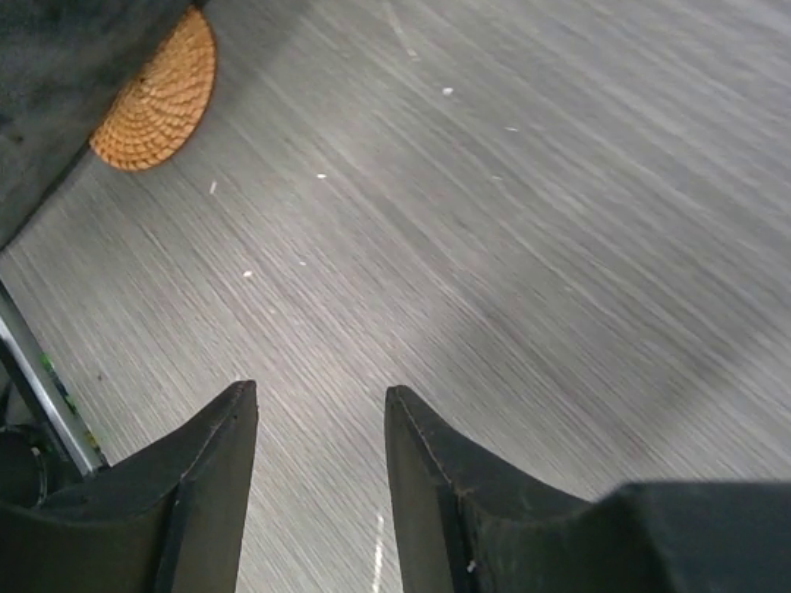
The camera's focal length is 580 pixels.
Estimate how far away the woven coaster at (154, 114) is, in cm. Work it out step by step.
Actual size: about 9.7 cm
Opposite edges: (113, 166), (213, 42)
Size in pixels = sqrt((213 - 113)^2 + (166 - 42)^2) = 159 px
Depth = focal length * actual size / size in pixels = 580 * 9.7 / 159 = 35.4 cm
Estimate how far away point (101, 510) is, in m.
0.067
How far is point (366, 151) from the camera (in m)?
0.284
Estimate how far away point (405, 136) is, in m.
0.274
